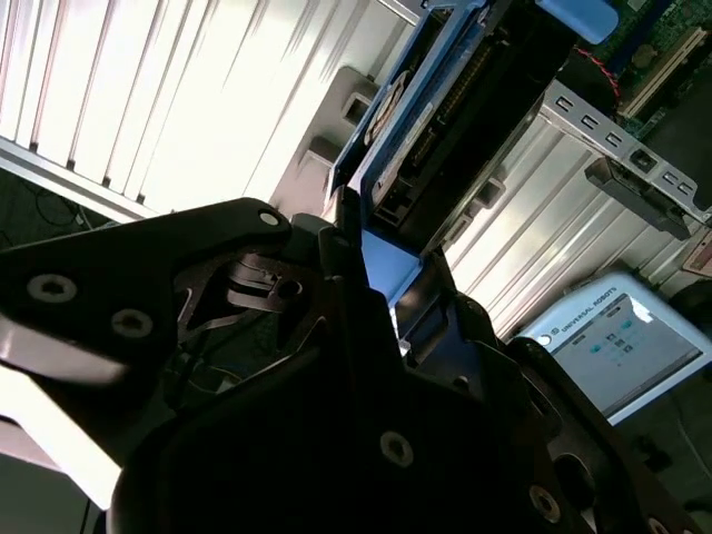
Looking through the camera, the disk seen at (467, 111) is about 129 mm away.
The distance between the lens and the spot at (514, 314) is 577 mm.
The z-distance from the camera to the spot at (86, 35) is 418 mm.
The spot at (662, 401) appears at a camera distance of 1806 mm.
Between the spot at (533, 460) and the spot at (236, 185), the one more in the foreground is the spot at (533, 460).
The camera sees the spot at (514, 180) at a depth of 486 mm.
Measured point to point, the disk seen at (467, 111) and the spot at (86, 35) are 446 mm apart.
